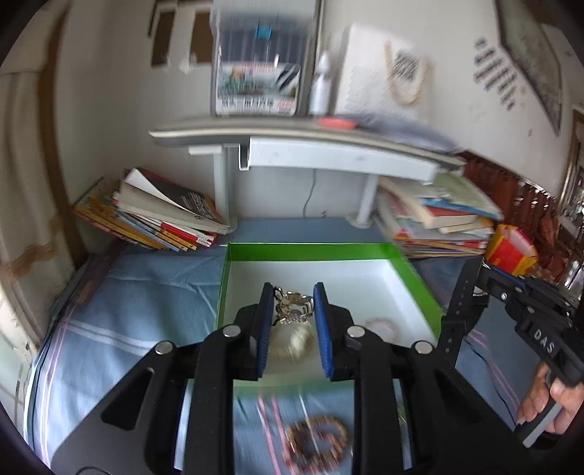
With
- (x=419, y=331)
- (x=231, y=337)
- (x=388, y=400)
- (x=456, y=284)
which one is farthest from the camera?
(x=419, y=331)

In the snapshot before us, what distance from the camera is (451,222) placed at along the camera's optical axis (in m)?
0.372

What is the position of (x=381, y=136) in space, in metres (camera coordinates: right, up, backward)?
(0.122, 0.129, -0.267)

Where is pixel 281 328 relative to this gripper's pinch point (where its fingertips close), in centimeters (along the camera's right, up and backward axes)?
(-1.3, -8.6, -13.2)

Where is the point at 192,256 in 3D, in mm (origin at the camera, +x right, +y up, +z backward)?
(-184, -45, -385)

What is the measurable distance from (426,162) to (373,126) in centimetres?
9.1

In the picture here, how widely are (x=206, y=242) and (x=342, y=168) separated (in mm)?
289

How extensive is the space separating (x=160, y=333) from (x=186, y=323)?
0.042 m

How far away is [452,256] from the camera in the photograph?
0.446 m

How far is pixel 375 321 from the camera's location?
0.994ft

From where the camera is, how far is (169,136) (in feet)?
0.626

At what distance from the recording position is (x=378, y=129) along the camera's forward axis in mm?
279

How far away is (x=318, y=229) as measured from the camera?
1.770ft

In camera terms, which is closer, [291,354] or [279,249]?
[291,354]

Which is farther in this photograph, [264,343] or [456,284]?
[456,284]

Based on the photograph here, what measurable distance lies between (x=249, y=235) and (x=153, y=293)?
247 mm

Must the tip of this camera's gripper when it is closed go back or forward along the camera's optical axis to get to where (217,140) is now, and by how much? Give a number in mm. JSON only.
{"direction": "forward", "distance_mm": 75}

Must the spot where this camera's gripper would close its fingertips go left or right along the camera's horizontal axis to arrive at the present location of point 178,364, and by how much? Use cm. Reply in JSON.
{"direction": "left", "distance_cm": 3.8}

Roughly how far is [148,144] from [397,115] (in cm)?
54.0

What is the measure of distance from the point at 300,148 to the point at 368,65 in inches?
10.86

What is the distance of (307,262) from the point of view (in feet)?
1.170

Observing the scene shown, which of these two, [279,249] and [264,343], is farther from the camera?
[279,249]

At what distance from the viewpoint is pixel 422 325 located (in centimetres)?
26.1

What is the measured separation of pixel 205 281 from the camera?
34.4cm

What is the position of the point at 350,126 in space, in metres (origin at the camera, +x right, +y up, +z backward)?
(0.085, 0.151, -0.289)

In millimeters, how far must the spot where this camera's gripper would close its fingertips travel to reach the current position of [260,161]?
136

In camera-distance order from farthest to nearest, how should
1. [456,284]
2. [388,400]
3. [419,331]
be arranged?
1. [419,331]
2. [456,284]
3. [388,400]
